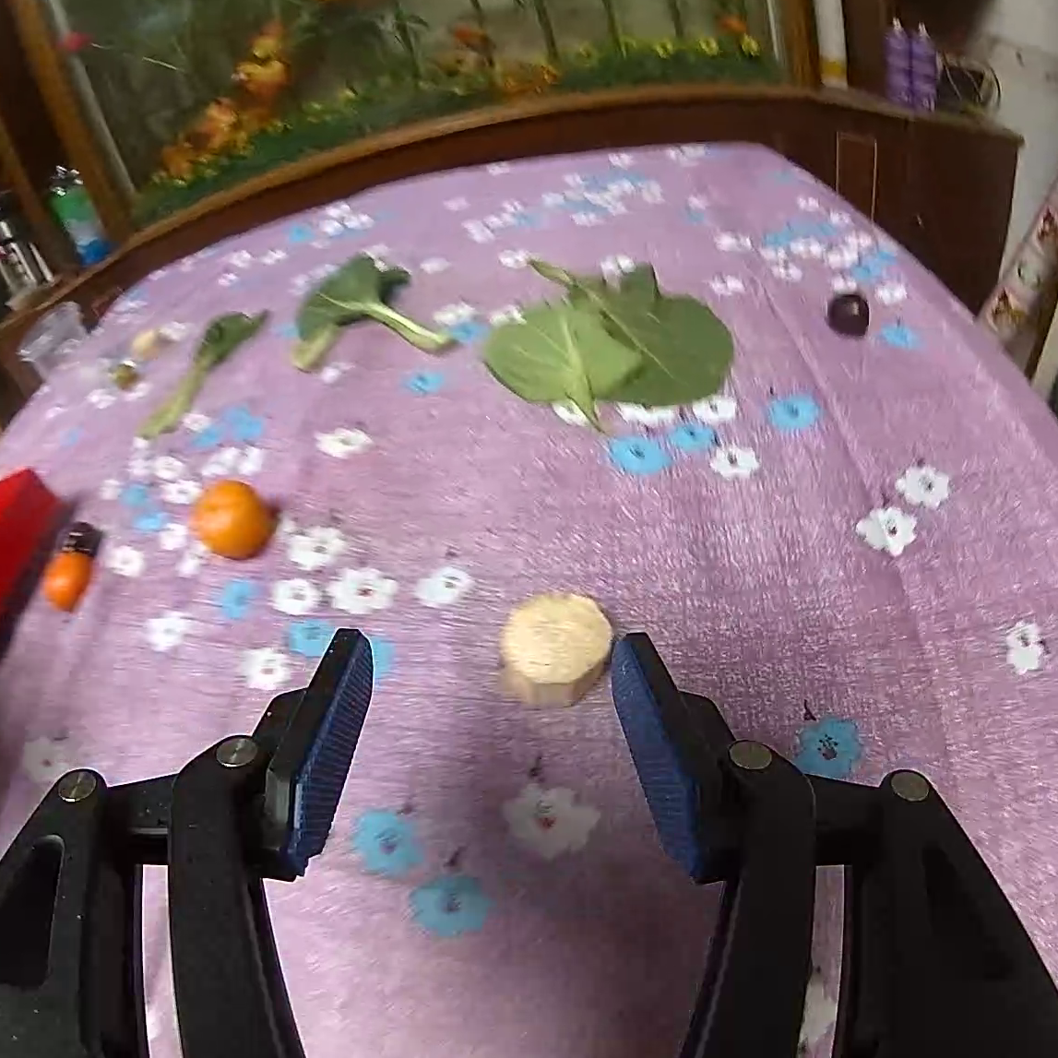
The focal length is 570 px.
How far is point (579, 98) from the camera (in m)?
1.010
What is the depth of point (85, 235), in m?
1.159
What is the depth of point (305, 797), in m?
0.069
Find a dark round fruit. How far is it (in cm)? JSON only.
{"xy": [848, 315], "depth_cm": 25.4}
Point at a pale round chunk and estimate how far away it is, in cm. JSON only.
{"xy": [555, 635], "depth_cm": 16.6}
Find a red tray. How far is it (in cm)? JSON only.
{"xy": [7, 518], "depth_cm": 25.9}
